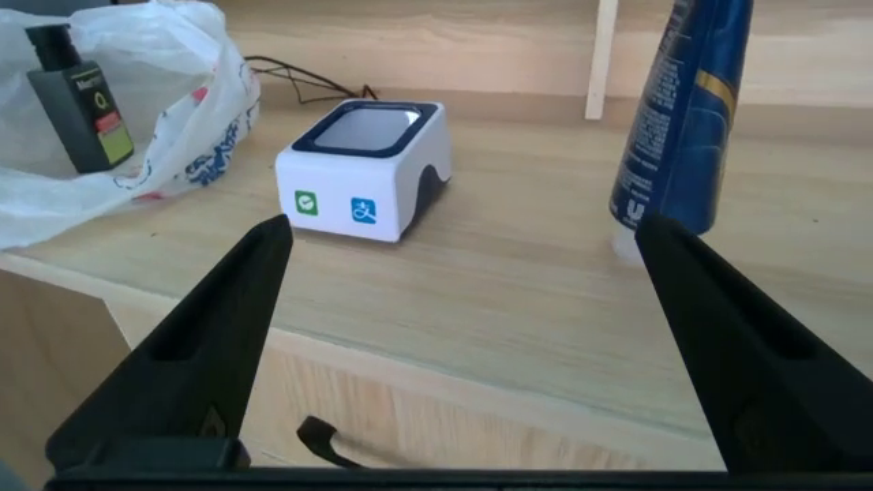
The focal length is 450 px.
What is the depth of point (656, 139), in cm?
22.0
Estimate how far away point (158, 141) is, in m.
0.378
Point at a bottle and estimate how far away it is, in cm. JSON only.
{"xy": [79, 101], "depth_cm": 43.4}
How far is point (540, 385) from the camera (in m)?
0.203
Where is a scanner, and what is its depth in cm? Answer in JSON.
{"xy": [363, 167], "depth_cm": 28.7}
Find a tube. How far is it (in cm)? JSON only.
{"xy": [678, 123], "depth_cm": 20.9}
